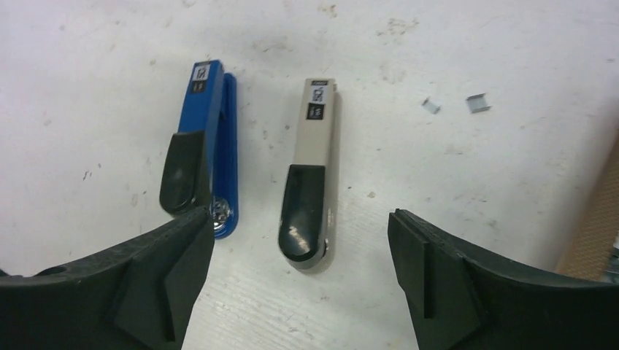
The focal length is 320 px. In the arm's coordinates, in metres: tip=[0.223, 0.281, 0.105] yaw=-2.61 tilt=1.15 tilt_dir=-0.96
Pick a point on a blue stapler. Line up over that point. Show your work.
Blue stapler: at (198, 181)
Spot straight below the gripper: (315, 225)
Offset right in the image ≈ -0.078 m
Offset up in the image ≈ 0.029 m
Image right, in the arm's axes = (cos(yaw), sin(yaw)) = (cos(-2.61), sin(-2.61)) = (-0.862, -0.507)
Image up, in the arm's axes = (-sin(yaw), cos(yaw)) = (0.507, -0.862)
Move = offset right × image right + offset up × image up = -0.078 × (-0.862, -0.507) + 0.029 × (0.507, -0.862) = (0.082, 0.015) m
Goal = tip + move = (0.223, 0.281) + (0.082, 0.015) = (0.305, 0.296) m
Length of the move = √(0.082² + 0.015²) = 0.083 m
Already lined up (within 0.02 m)? 0.083 ≥ 0.02, so no
